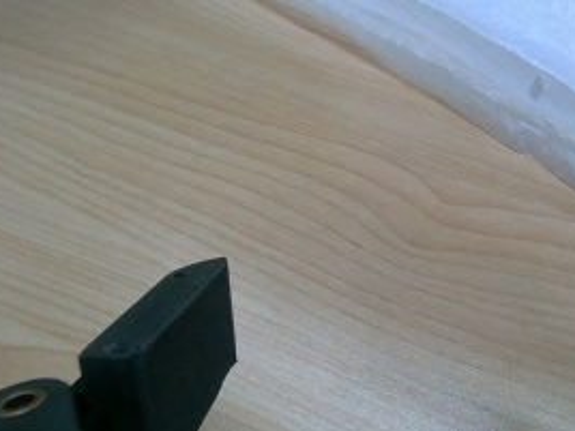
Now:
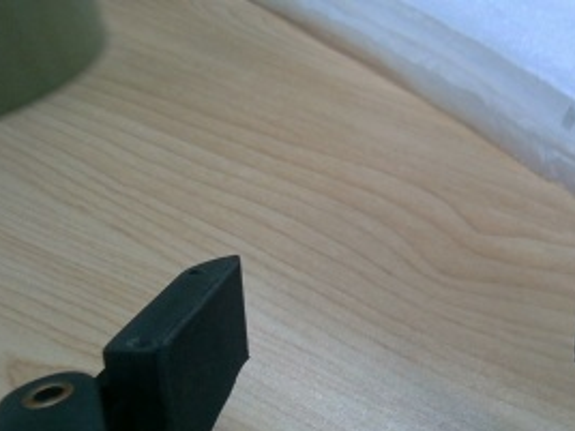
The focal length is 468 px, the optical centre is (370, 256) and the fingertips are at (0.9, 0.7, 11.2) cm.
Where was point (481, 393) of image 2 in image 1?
[449, 358]
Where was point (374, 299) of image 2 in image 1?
[343, 271]
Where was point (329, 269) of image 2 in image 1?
[298, 243]
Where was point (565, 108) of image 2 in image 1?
[532, 79]
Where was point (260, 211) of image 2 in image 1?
[229, 189]
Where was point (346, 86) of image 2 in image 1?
[316, 65]
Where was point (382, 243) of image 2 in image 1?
[352, 217]
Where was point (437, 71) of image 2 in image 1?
[406, 46]
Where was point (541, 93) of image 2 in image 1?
[509, 64]
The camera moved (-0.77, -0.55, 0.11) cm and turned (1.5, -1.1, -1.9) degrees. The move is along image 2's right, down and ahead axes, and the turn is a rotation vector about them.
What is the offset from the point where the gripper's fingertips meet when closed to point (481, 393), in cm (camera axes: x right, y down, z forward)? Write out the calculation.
Match in image 1: (449, 358)
Lens distortion: small
With the camera's turn undone = (449, 358) rotated by (-1.5, 1.1, 1.9) degrees = (455, 374)
Disparity in x = 455 - 481 = -26 px
Pixels from centre = 455 - 370 = 85 px
Depth = (focal length · move right - pixels from centre · move ahead) / disparity = (468 · (-0.77) - 85 · 0.11) / (-26) = (-360.36 - 9.35) / (-26) = -369.71 / (-26) = 14.2 cm
Right of the camera = (x - centre x) · depth / focal length = (481 - 370) · 14.2 / 468 = 3.4 cm
Down from the camera = (y - centre y) · depth / focal length = (393 - 256) · 14.2 / 468 = 4.2 cm
Offset = (right, down, depth) - fingertips = (3.4, 4.2, 14.2) - (0.9, 0.7, 11.2) = (2.5, 3.5, 3.0) cm
Between the fingers? no
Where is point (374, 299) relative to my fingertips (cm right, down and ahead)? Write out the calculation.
Match in image 1: (343, 271)
Lens distortion: small
With the camera's turn undone = (343, 271) rotated by (-1.5, 1.1, 1.9) degrees = (351, 283)
Disparity in x = 351 - 374 = -23 px
Pixels from centre = 351 - 370 = -19 px
Depth = (focal length · move right - pixels from centre · move ahead) / disparity = (468 · (-0.77) - (-19) · 0.11) / (-23) = (-360.36 - (-2.09)) / (-23) = -358.27 / (-23) = 15.6 cm
Right of the camera = (x - centre x) · depth / focal length = (374 - 370) · 15.6 / 468 = 0.1 cm
Down from the camera = (y - centre y) · depth / focal length = (299 - 256) · 15.6 / 468 = 1.4 cm
Offset = (right, down, depth) - fingertips = (0.1, 1.4, 15.6) - (0.9, 0.7, 11.2) = (-0.8, 0.7, 4.4) cm
Between the fingers? no
